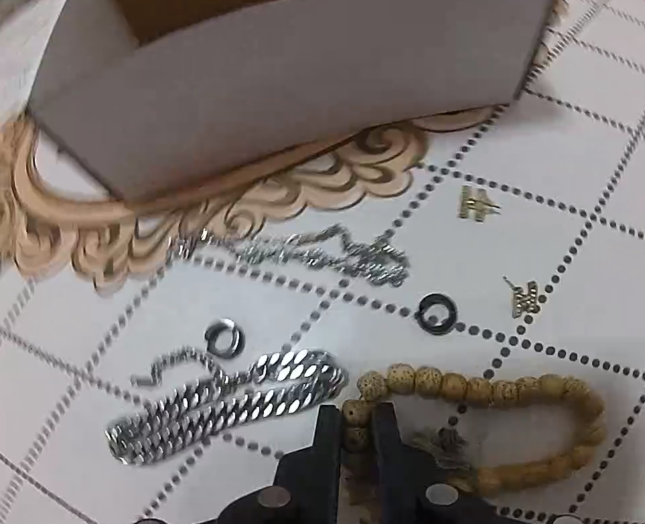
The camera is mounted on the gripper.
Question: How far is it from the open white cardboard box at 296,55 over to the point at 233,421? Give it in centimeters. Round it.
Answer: 12

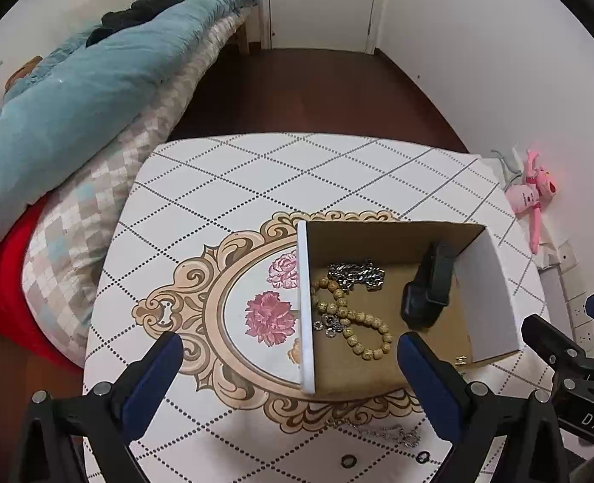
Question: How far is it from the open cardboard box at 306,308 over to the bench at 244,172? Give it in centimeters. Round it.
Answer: 21

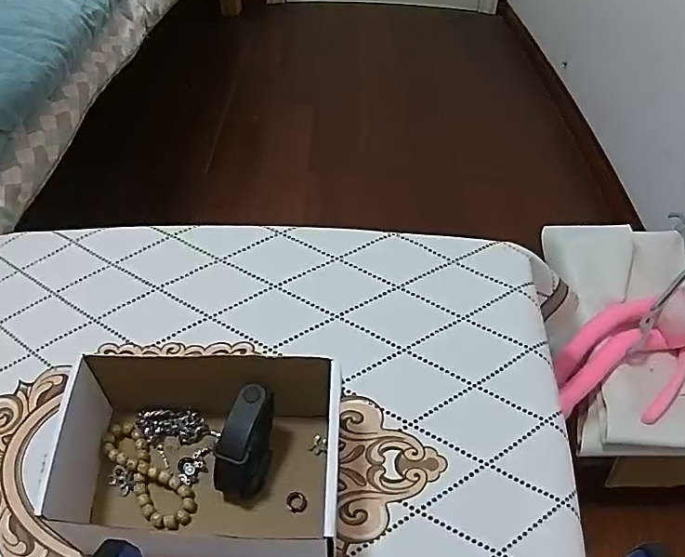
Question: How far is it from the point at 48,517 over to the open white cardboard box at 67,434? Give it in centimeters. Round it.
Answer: 6

